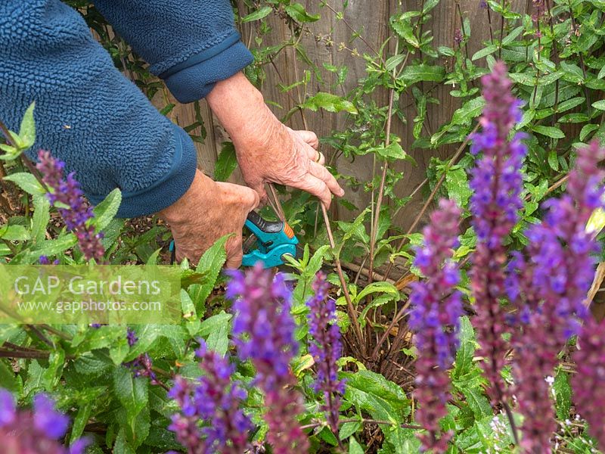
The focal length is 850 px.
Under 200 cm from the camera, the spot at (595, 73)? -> yes
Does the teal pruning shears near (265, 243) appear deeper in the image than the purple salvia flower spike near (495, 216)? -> yes
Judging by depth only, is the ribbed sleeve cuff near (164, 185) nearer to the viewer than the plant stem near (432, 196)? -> yes
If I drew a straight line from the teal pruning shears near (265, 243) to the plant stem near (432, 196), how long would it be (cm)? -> 24.7 cm
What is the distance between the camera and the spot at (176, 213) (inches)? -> 40.0 in
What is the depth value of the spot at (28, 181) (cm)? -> 79.6 cm
